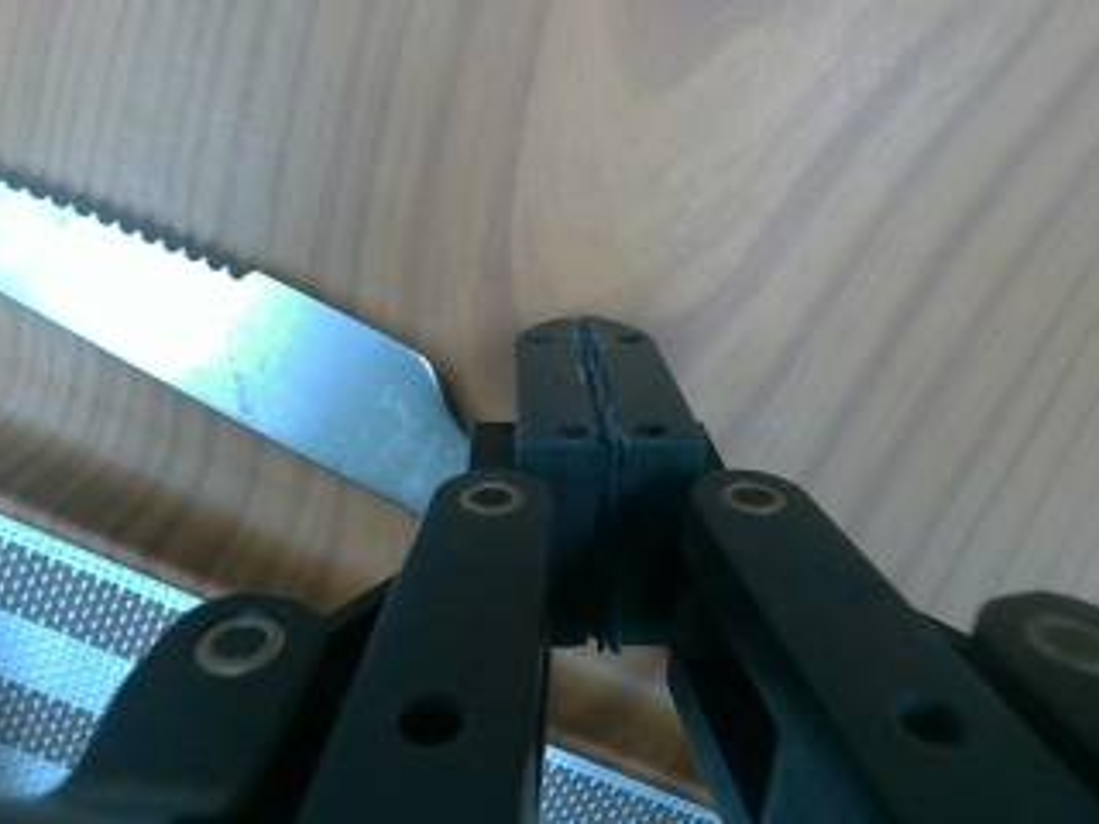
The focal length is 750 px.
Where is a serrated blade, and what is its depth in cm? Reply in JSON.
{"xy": [159, 310], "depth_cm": 10.4}
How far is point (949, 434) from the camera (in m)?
0.11
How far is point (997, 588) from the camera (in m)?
0.12
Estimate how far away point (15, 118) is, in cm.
10.0
